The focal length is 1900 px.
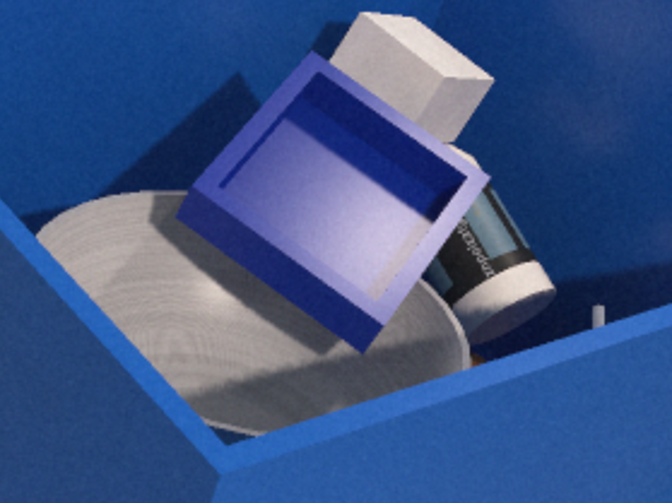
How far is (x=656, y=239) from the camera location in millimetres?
886

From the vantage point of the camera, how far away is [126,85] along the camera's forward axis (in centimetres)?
83.9

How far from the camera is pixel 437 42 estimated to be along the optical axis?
2.916ft

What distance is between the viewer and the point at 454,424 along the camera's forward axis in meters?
0.574

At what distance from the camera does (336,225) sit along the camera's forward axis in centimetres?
76.4

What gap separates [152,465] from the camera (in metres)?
0.528

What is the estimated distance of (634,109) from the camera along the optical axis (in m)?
0.881

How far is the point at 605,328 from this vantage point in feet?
2.026

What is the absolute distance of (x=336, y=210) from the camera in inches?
30.23
